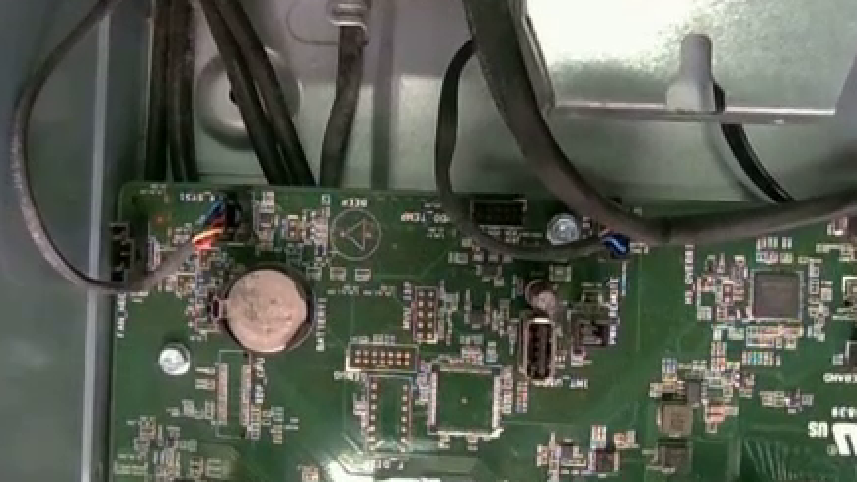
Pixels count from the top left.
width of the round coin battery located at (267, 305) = 22mm.
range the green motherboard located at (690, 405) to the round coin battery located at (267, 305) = 104mm.
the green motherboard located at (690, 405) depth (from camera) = 186mm.
